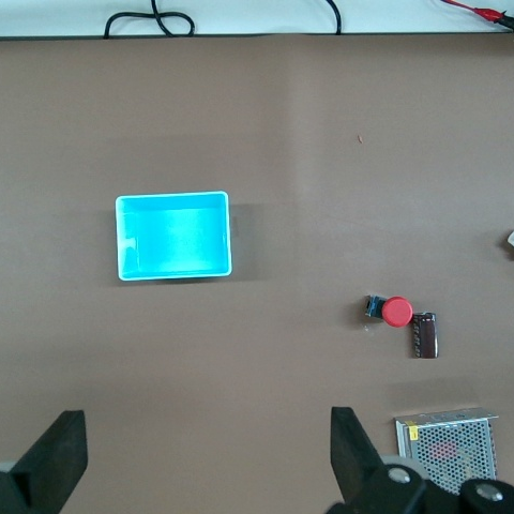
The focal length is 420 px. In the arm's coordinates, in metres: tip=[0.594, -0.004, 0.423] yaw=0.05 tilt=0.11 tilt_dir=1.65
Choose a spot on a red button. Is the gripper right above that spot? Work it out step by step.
Red button: at (396, 311)
Where the gripper would land: (231, 312)
Error right in the image: about 0.207 m
Error up in the image: about 0.005 m
Image right, in the arm's axes = (cos(yaw), sin(yaw)) = (cos(0.05), sin(0.05)) = (0.999, 0.050)
Image up, in the arm's axes = (-sin(yaw), cos(yaw)) = (-0.050, 0.999)
Move = error right * image right + error up * image up = 0.207 * (0.999, 0.050) + 0.005 * (-0.050, 0.999) = (0.207, 0.015) m
Goal = tip + move = (0.594, -0.004) + (0.207, 0.015) = (0.801, 0.011) m
Length of the move = sqrt(0.207^2 + 0.015^2) = 0.208 m
Lined up (within 0.02 m)? 0.208 >= 0.02, so no
